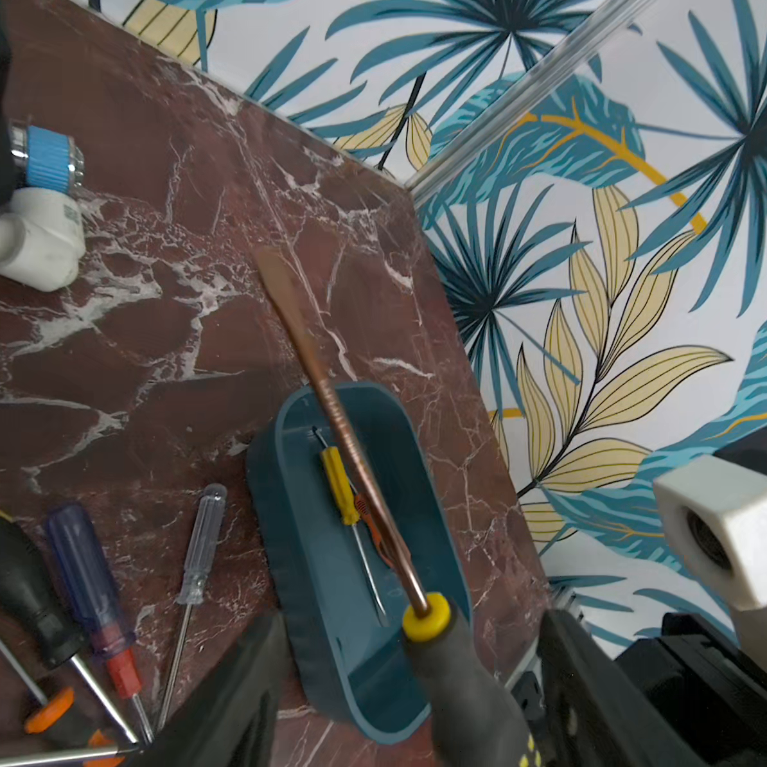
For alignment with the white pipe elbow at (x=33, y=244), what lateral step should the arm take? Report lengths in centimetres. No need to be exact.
22 cm left, roughly.

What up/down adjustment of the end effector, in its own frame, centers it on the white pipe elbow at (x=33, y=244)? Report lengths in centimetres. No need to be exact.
Move 4 cm up.

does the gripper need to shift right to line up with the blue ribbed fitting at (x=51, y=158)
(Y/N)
N

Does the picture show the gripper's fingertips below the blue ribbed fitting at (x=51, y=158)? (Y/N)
Y.

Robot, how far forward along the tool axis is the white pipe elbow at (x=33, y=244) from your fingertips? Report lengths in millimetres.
Still 197 mm.

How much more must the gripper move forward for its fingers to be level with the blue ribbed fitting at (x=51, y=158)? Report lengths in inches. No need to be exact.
10 in forward.

